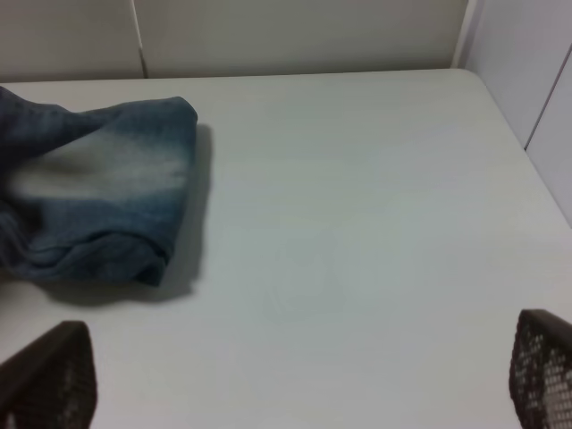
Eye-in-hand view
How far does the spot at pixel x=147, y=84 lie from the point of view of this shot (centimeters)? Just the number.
69.2
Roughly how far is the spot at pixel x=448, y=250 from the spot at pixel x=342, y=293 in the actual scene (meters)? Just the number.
0.111
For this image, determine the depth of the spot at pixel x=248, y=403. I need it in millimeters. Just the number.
389
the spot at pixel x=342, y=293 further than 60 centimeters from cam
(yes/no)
no
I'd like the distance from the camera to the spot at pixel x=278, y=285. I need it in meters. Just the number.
0.462
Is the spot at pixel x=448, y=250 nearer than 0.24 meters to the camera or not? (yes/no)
no
